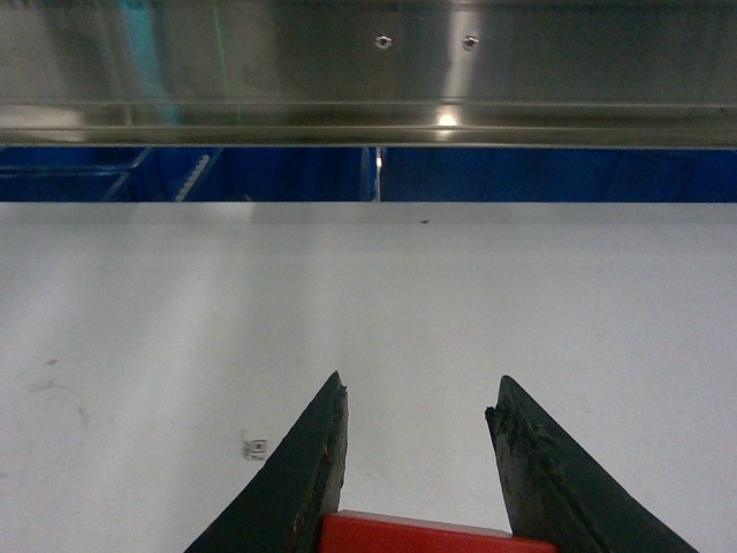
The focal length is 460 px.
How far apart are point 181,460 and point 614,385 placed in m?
0.280

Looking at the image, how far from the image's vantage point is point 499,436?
0.309 ft

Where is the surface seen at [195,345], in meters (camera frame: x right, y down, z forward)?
(-0.129, 0.042, 0.326)

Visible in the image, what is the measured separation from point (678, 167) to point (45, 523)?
2.821ft

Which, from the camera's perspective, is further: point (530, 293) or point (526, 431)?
point (530, 293)

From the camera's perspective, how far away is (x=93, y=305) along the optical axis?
0.350m

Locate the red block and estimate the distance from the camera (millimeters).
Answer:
(416, 532), 69 millimeters

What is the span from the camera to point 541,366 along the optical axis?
0.318 m

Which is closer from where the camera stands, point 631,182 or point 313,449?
point 313,449

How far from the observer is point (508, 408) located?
0.088 meters

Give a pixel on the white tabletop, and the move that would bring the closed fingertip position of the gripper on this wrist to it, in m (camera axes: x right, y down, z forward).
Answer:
(370, 311), offset (-0.014, -0.003, 0.246)

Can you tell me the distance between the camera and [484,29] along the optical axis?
291 millimetres

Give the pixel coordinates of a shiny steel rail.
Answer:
[370, 69]

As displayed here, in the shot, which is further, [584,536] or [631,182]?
[631,182]

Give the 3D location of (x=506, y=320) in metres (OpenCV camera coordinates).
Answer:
(0.096, 0.026, 0.344)

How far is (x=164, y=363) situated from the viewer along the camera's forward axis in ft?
1.036

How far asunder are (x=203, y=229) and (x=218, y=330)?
116mm

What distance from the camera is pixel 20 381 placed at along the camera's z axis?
1.002 ft

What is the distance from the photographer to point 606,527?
0.062 meters

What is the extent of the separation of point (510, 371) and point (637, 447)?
0.283 ft
